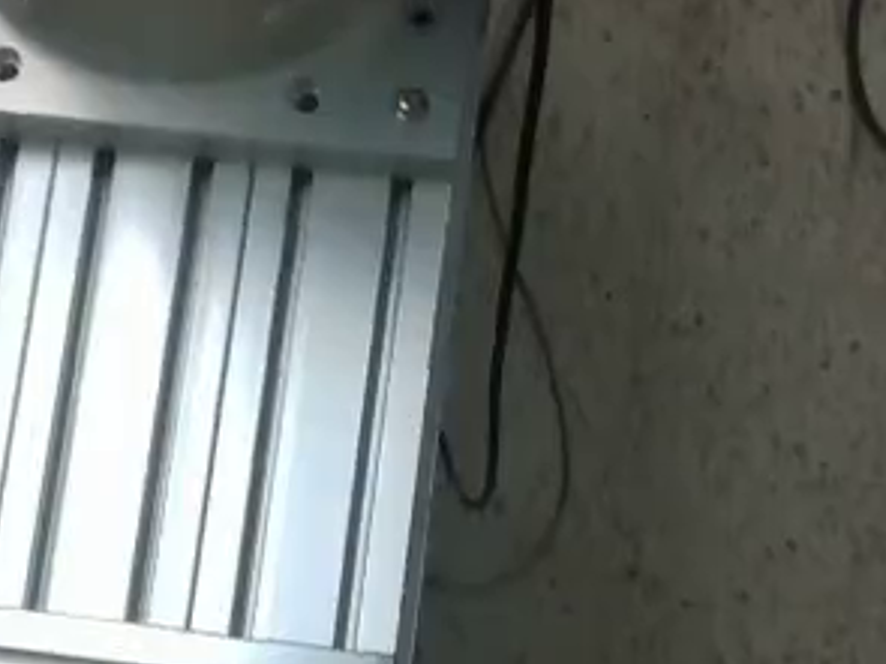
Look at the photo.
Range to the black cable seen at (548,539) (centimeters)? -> 132.9cm.
